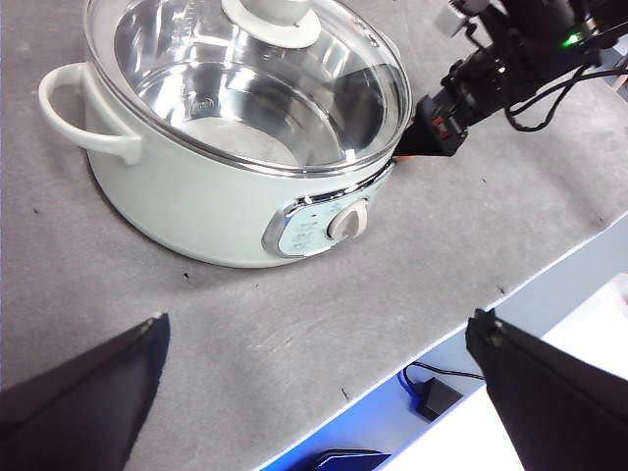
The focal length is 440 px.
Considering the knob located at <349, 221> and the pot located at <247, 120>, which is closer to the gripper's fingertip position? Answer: knob
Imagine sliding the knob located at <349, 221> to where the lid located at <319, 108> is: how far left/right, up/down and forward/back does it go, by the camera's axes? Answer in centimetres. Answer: left 2.3, up 11.4, forward 10.4
